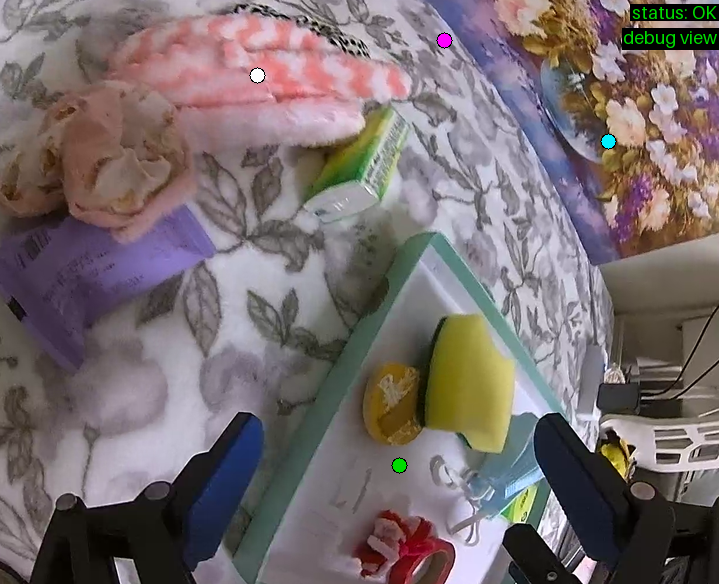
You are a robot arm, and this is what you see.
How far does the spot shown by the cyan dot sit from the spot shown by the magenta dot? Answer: Roughly 257 mm
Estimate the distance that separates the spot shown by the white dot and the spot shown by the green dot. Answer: Roughly 237 mm
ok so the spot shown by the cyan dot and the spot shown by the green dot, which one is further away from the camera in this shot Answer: The spot shown by the cyan dot
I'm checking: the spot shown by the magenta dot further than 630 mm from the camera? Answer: No
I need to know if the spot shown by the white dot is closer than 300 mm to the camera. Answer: Yes
